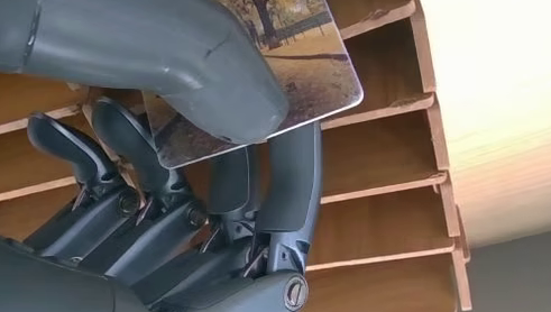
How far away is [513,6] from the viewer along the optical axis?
0.244 metres

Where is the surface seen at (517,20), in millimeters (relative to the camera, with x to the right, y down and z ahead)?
(122, -68, 249)

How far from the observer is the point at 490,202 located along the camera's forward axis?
1.159ft

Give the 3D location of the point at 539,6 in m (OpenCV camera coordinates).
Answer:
(0.130, -0.073, 0.243)

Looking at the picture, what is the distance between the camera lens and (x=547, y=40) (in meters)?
0.257

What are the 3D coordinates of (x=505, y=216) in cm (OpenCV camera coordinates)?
(17.4, 4.6, 36.4)

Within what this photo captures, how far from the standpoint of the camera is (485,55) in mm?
264

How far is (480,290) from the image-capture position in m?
0.361

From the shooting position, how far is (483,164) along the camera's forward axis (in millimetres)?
325

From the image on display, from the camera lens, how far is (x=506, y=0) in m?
0.242

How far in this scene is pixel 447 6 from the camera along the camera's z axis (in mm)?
244

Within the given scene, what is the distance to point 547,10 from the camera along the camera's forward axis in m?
0.245
